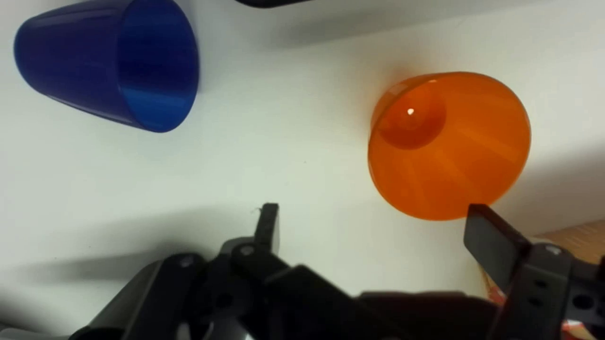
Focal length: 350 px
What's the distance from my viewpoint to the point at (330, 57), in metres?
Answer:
0.230 metres
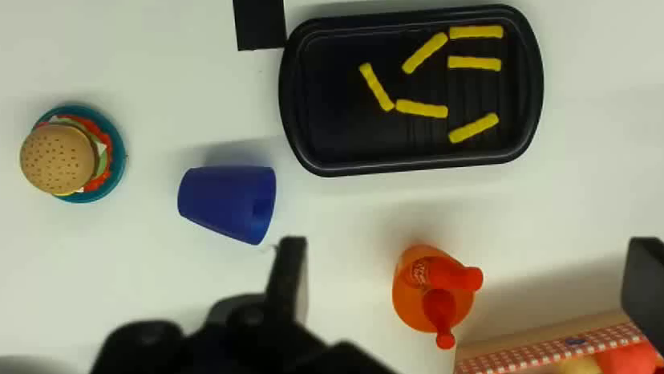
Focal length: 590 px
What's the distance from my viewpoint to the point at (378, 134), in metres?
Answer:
0.597 metres
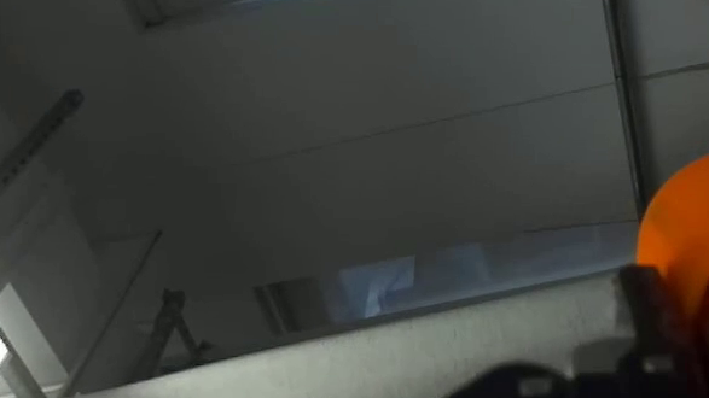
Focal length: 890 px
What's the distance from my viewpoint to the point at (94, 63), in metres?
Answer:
3.277 metres
